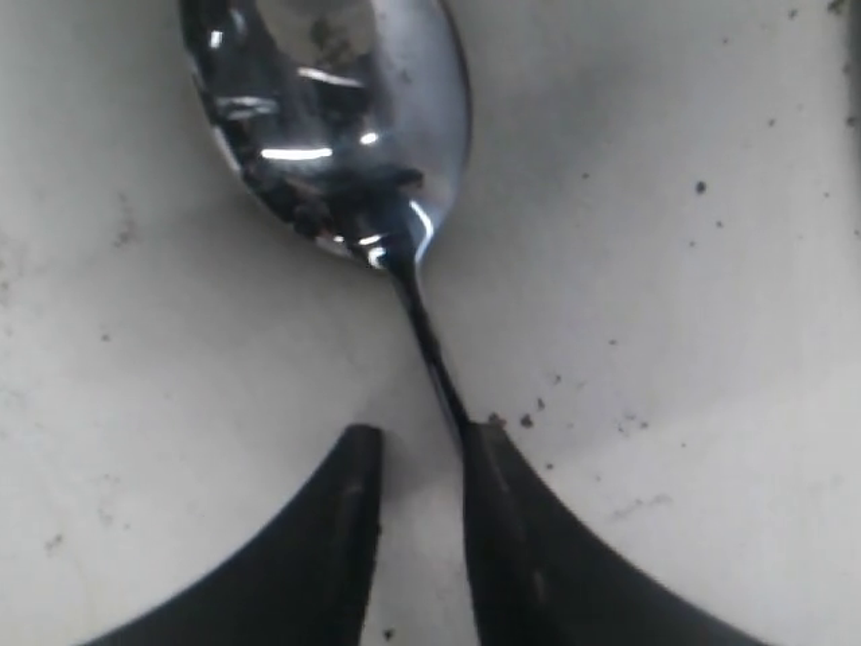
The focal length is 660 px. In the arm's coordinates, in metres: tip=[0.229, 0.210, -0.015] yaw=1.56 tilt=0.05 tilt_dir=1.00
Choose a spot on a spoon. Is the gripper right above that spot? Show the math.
Spoon: at (337, 100)
Spot straight below the gripper: (426, 466)
Offset right in the image ~ -0.015 m
Offset up in the image ~ 0.065 m
Image right, in the arm's axes = (cos(yaw), sin(yaw)) = (cos(1.56), sin(1.56)) = (0.011, 1.000)
Image up, in the arm's axes = (-sin(yaw), cos(yaw)) = (-1.000, 0.011)
Move = offset right * image right + offset up * image up = -0.015 * (0.011, 1.000) + 0.065 * (-1.000, 0.011) = (-0.065, -0.014) m
Target = tip + move = (0.229, 0.210) + (-0.065, -0.014) = (0.164, 0.196) m
Length of the move = sqrt((-0.065)**2 + (-0.014)**2) = 0.066 m
Lined up (within 0.02 m)? 0.066 >= 0.02, so no
